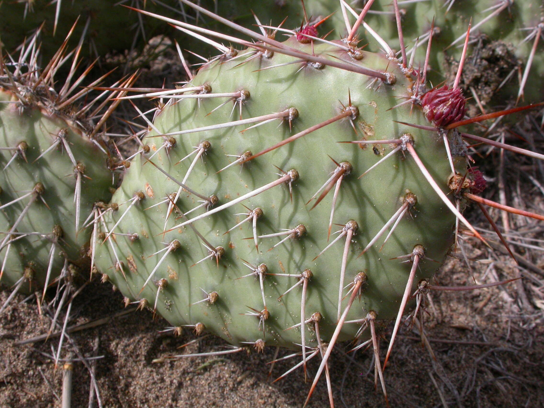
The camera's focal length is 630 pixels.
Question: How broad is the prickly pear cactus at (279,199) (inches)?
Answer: Close to 4.7 inches.

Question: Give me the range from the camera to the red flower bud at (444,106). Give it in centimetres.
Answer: Looks like 21.8 centimetres.

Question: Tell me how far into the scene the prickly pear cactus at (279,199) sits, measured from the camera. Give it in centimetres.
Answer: Estimated at 24.5 centimetres.

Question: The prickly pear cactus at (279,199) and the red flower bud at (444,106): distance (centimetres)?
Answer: ~7.1 centimetres

